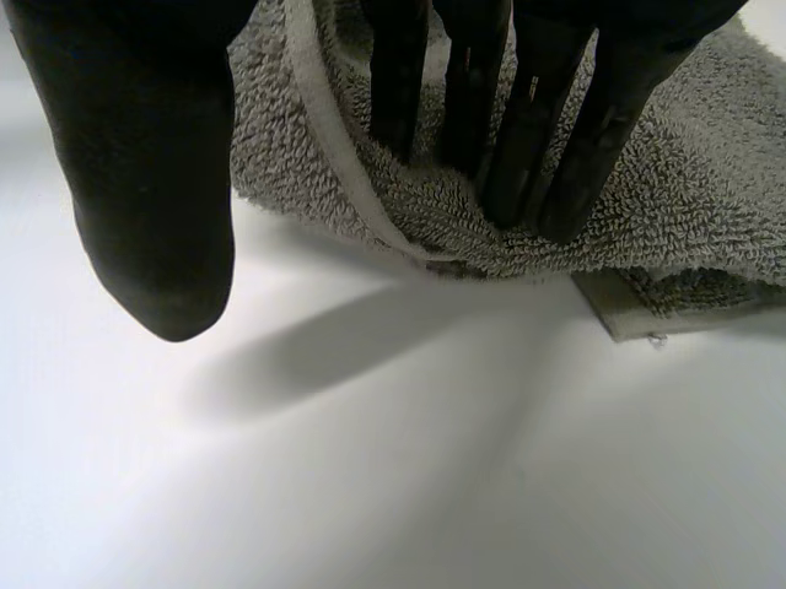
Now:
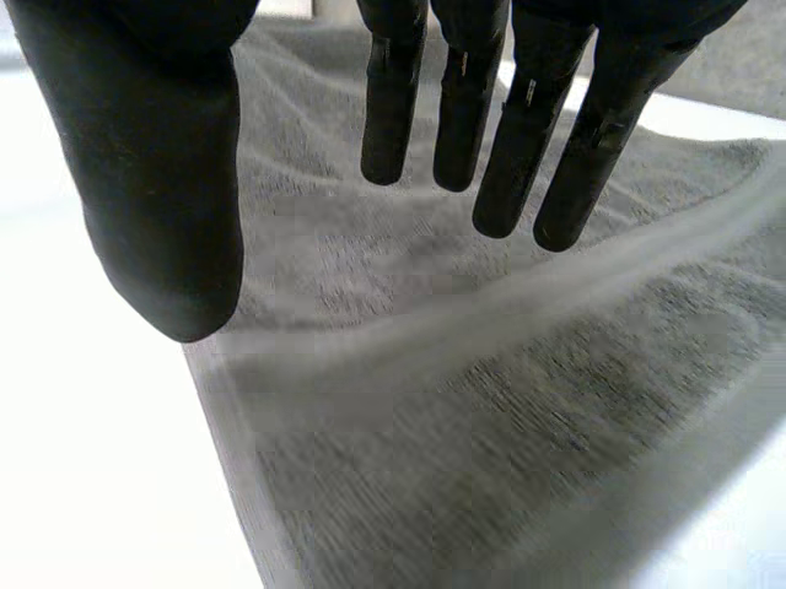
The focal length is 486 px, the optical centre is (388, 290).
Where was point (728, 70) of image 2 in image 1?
out of view
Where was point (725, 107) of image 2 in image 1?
out of view
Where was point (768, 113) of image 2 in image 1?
out of view
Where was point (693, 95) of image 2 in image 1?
out of view
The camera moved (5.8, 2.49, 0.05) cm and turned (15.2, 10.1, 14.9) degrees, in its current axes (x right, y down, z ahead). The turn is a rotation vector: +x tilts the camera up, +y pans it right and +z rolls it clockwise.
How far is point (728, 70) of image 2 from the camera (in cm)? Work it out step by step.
Match in image 1: out of view, so can't triangulate
Depth ≈ 55.1 cm
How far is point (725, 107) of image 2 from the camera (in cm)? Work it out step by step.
Match in image 1: out of view, so can't triangulate
Depth ≈ 56.5 cm
